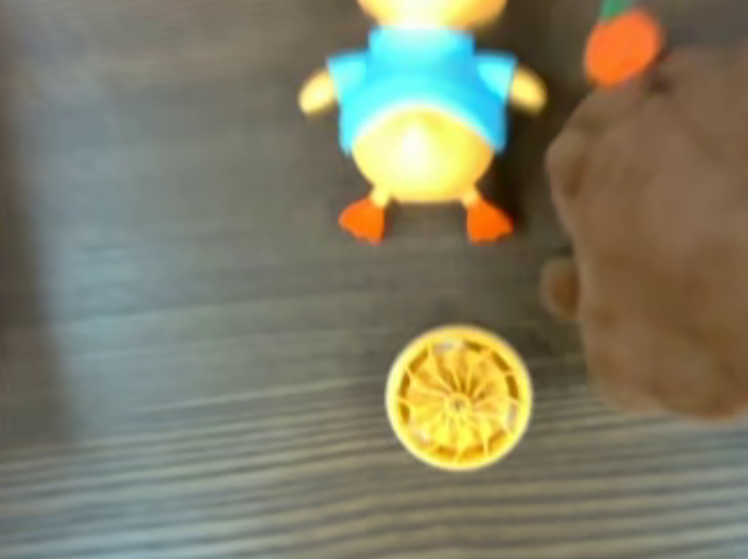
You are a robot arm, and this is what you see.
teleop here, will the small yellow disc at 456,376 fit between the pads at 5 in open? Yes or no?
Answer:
yes
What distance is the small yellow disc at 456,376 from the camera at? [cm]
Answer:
26.1 cm
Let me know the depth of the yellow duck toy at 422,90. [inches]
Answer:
9.0 in
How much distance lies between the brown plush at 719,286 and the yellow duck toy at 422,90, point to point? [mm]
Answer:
106 mm
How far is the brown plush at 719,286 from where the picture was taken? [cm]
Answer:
20.1 cm
